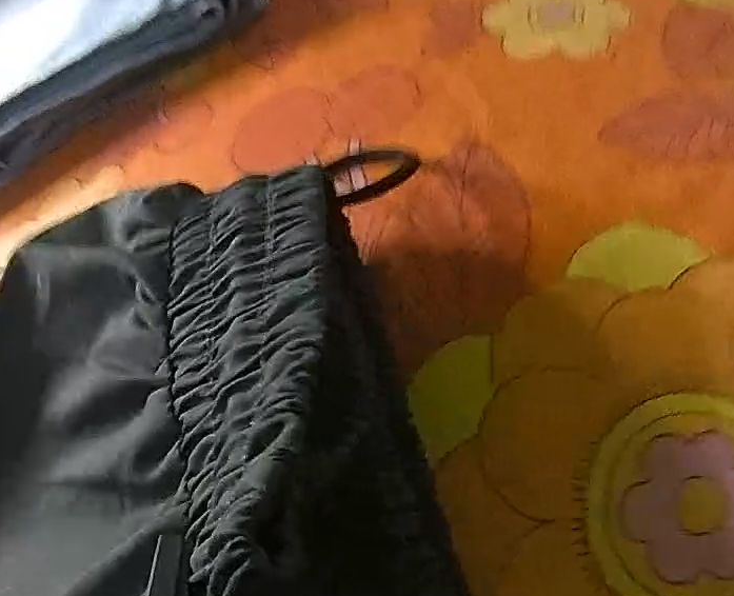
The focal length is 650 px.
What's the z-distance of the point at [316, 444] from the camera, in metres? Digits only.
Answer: 0.123
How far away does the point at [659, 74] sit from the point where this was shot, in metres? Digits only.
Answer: 0.239
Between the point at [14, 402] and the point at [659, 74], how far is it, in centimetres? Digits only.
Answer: 27.8
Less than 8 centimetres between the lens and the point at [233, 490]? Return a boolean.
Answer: False
